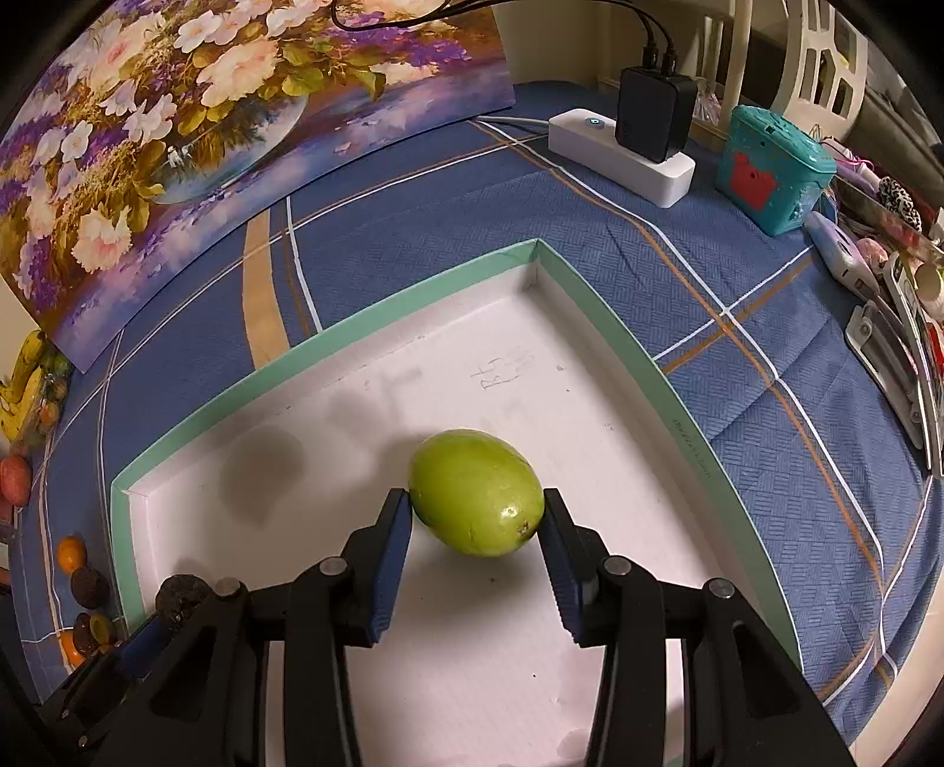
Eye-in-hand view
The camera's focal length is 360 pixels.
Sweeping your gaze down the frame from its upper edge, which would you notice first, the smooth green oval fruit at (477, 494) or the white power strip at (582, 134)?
the white power strip
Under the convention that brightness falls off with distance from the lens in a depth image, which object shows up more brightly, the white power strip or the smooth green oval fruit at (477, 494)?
the smooth green oval fruit
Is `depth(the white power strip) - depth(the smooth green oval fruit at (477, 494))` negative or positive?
positive
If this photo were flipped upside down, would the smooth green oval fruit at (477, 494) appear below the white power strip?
no
